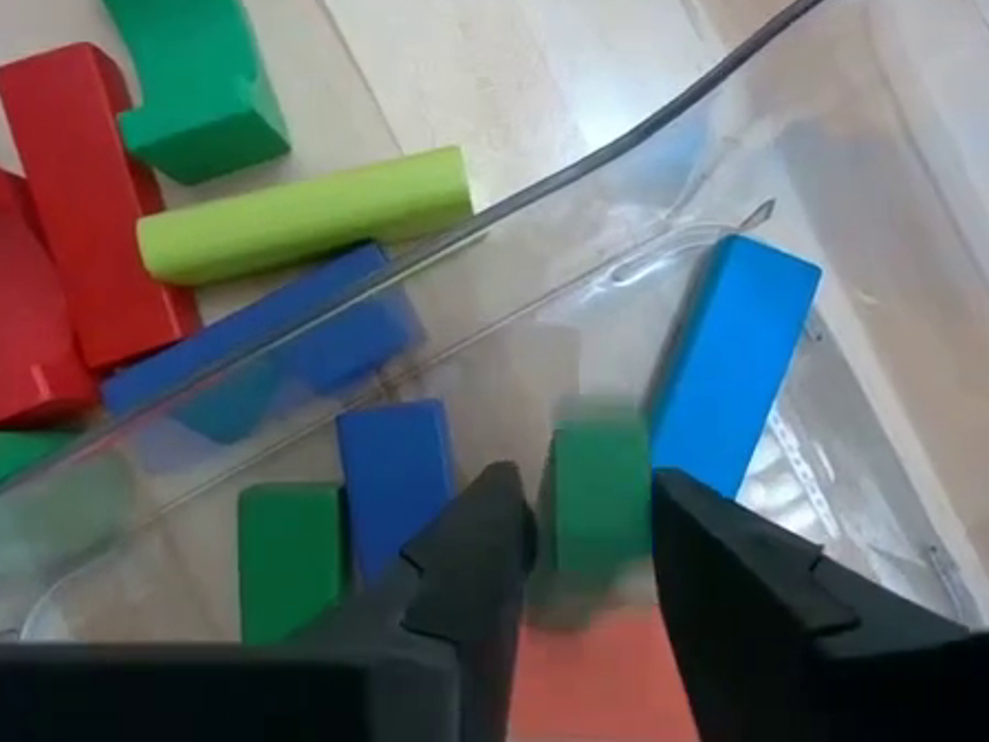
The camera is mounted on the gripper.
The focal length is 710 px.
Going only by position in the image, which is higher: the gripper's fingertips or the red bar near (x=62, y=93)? The red bar near (x=62, y=93)
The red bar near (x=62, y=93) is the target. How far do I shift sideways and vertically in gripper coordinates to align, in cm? Left by 12.0 centimeters / up by 5.9 centimeters
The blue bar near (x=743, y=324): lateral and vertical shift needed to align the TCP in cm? Right by 4.0 centimeters / up by 0.9 centimeters
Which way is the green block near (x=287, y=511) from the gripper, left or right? Left
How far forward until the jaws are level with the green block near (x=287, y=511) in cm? 4.7 centimeters
